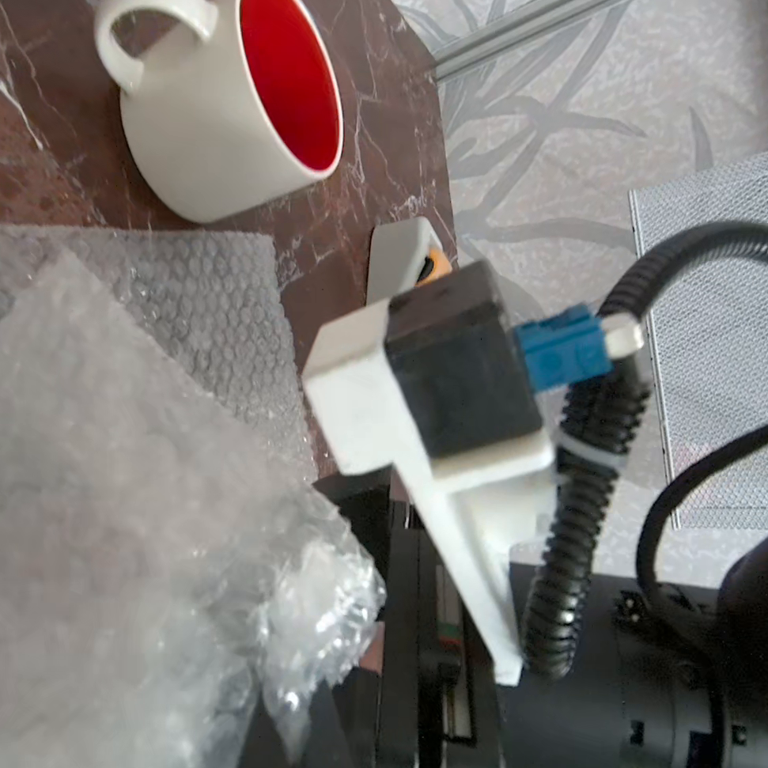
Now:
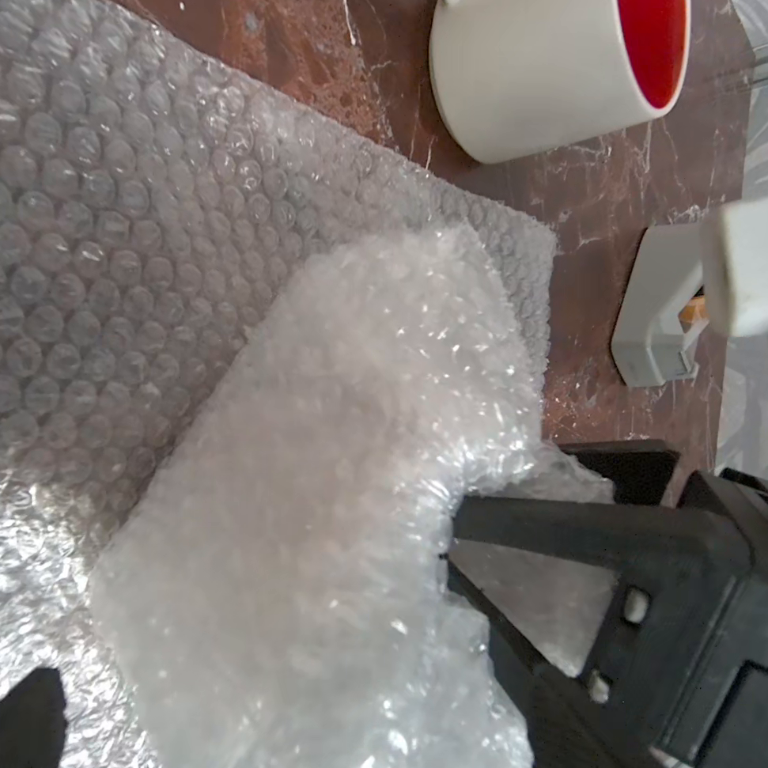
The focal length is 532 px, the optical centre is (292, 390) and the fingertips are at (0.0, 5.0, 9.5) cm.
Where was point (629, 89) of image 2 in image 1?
[293, 165]
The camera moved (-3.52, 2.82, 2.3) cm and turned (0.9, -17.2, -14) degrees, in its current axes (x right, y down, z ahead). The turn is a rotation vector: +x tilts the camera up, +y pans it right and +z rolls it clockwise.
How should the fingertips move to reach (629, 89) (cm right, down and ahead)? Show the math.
In image 1: (293, 165)
Lens distortion: small
With the camera's turn undone = (293, 165) rotated by (-0.9, 17.2, 14) degrees = (514, 188)
Shift in x = 514 - 629 = -115 px
Pixels from centre = 514 - 292 = 222 px
Depth = (focal length * move right - pixels from centre * move ahead) / shift = (532 * (-3.52) - 222 * 2.3) / (-115) = (-1872.64 - 510.6) / (-115) = -2383.24 / (-115) = 20.7 cm
Right of the camera: about 13.1 cm
Down from the camera: about -11.0 cm
From the fingertips = (right, down, depth) - fingertips = (13.1, -11.0, 20.7) - (0.0, 5.0, 9.5) = (13.1, -16.0, 11.2) cm
Between the fingers? no
